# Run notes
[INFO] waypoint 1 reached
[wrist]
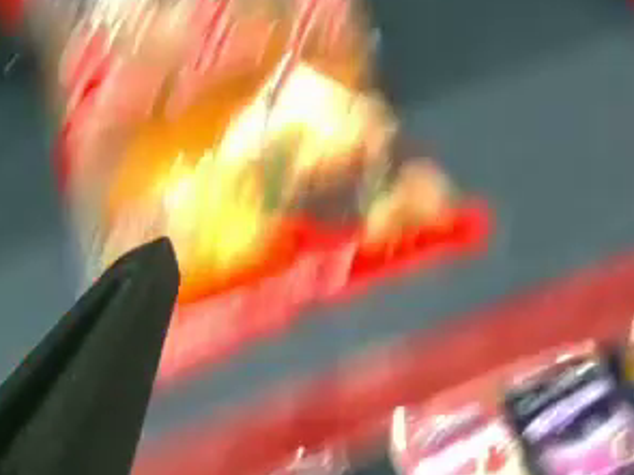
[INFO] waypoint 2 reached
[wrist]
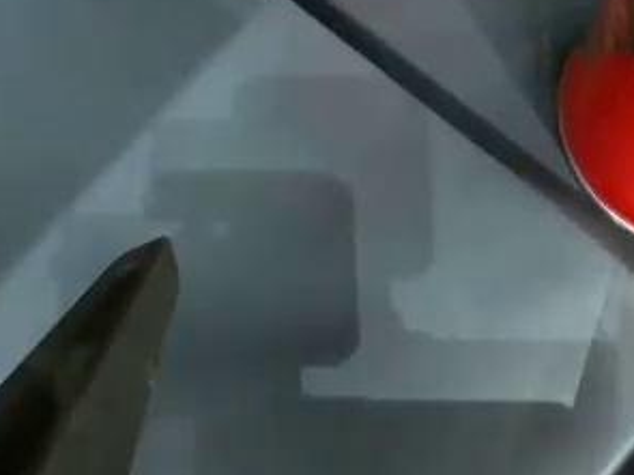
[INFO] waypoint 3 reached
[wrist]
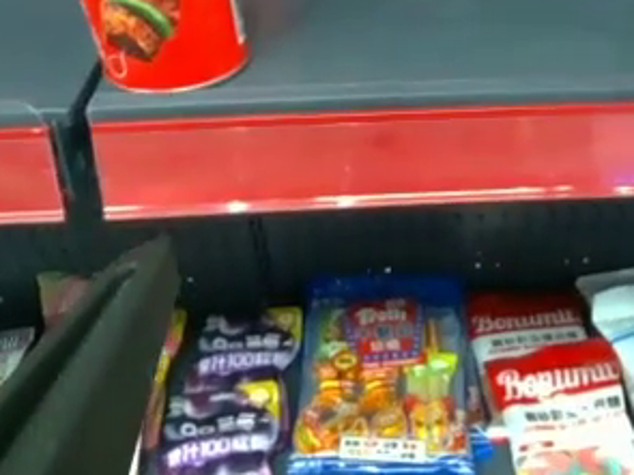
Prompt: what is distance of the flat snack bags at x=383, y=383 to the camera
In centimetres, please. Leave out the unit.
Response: 66

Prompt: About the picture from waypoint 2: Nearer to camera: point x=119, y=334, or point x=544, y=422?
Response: point x=119, y=334

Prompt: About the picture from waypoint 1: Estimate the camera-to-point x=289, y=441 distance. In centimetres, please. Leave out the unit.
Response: 30

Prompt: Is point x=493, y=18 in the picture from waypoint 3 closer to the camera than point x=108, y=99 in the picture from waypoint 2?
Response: no

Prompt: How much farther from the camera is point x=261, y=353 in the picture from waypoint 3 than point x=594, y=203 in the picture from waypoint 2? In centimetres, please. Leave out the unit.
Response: 56

